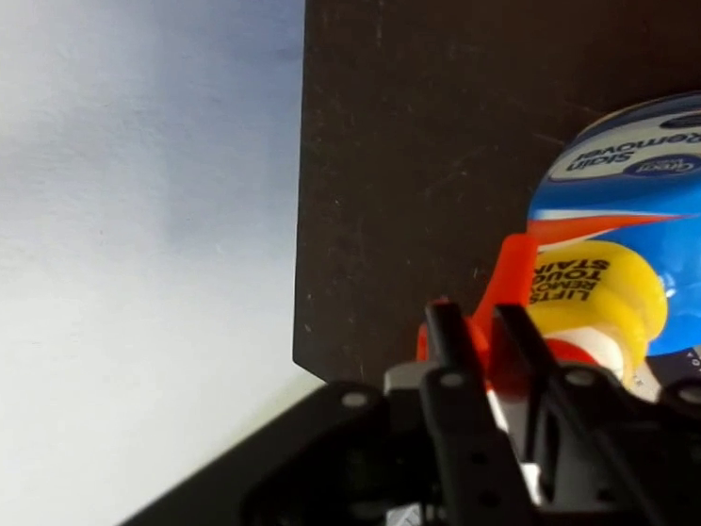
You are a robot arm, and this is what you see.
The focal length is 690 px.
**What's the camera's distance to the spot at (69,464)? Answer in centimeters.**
94.1 centimeters

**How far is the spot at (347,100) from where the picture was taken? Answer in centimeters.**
52.2 centimeters

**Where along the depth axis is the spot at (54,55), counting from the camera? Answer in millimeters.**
655 millimeters

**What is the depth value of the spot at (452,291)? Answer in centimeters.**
55.2 centimeters

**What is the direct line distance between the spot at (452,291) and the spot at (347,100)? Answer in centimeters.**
17.1 centimeters

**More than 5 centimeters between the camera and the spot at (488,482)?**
yes

